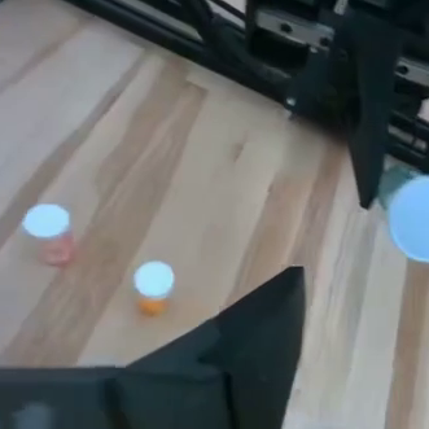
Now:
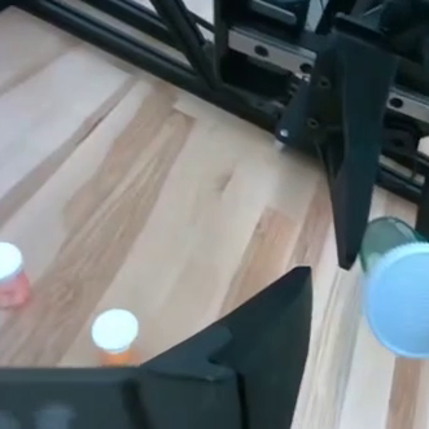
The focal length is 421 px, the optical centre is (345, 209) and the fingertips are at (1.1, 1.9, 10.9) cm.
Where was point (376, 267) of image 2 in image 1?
[394, 199]
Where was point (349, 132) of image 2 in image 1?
[365, 97]
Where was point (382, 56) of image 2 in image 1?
[391, 30]
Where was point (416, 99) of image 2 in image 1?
[420, 66]
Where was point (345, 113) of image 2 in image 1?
[361, 80]
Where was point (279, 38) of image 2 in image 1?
[300, 16]
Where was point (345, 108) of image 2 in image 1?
[360, 76]
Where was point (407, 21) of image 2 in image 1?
out of view
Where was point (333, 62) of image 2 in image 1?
[350, 37]
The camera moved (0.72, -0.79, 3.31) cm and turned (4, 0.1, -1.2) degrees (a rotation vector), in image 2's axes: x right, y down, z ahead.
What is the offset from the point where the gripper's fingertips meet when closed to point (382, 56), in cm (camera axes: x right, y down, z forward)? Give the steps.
In image 1: (391, 30)
Lens distortion: small, but the point shifts too little to triangulate reliably
Estimated depth ≈ 15.5 cm
Right of the camera = (x - centre x) · depth / focal length = (382 - 345) · 15.5 / 421 = 1.4 cm
Down from the camera = (y - centre y) · depth / focal length = (56 - 209) · 15.5 / 421 = -5.6 cm
From the fingertips = (right, down, depth) - fingertips = (1.4, -5.6, 15.5) - (1.1, 1.9, 10.9) = (0.3, -7.5, 4.6) cm
Between the fingers? no
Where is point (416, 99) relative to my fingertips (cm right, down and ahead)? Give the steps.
In image 1: (420, 66)
Lens distortion: small
With the camera's turn undone = (420, 66) rotated by (-4, -0.1, 1.2) degrees = (420, 100)
Shift in x = 420 - 416 = 4 px, too small to triangulate
Estimated depth ≈ 17.8 cm
Right of the camera = (x - centre x) · depth / focal length = (416 - 345) · 17.8 / 421 = 3.0 cm
Down from the camera = (y - centre y) · depth / focal length = (99 - 209) · 17.8 / 421 = -4.7 cm
From the fingertips = (right, down, depth) - fingertips = (3.0, -4.7, 17.8) - (1.1, 1.9, 10.9) = (1.9, -6.6, 6.9) cm
Between the fingers? no
